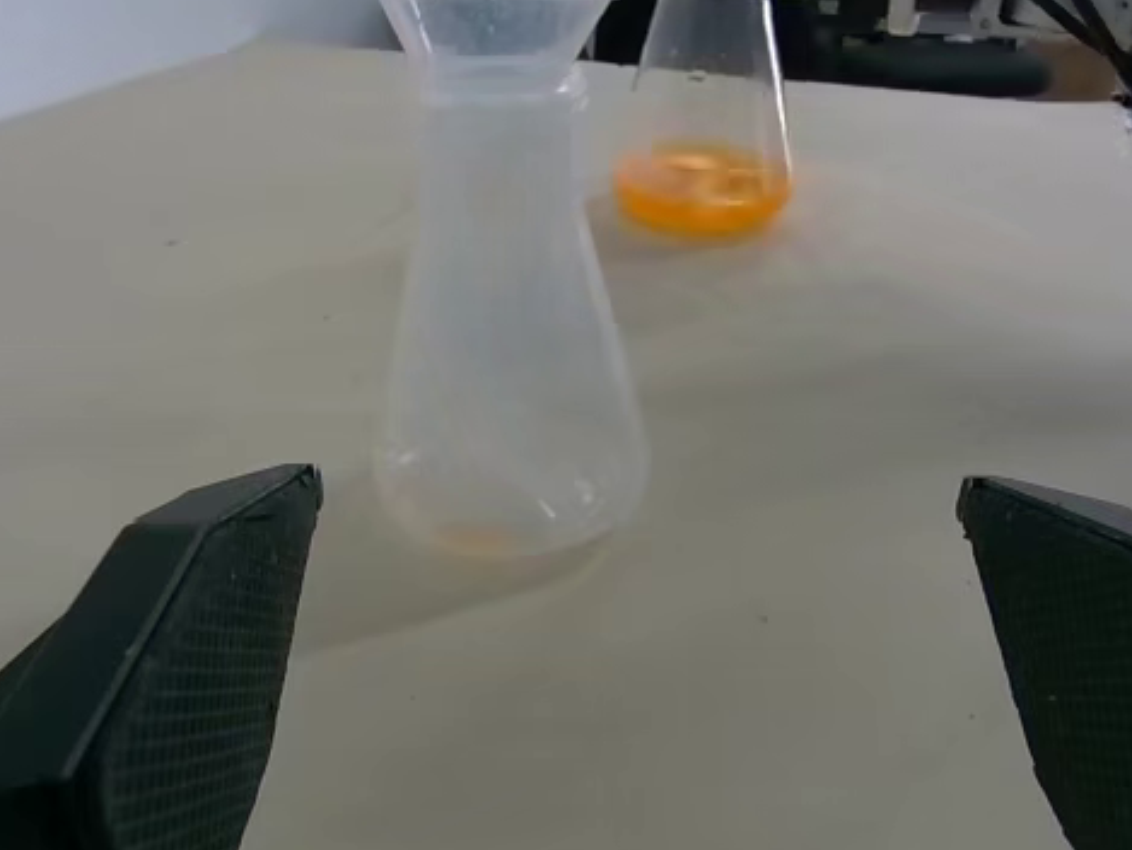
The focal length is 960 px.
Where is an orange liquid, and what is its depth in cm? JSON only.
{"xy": [701, 191], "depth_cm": 45.8}
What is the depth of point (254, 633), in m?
0.082
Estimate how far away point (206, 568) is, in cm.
7.2
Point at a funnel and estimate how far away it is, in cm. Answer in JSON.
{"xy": [544, 30], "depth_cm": 22.1}
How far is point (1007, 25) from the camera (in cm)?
35.3
